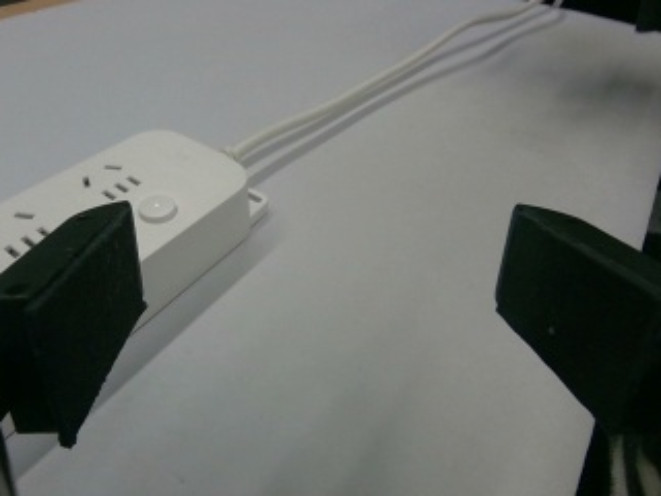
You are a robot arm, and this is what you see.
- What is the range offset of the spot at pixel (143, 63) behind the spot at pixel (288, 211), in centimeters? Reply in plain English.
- I'd say 11.7cm.
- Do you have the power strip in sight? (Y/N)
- Y
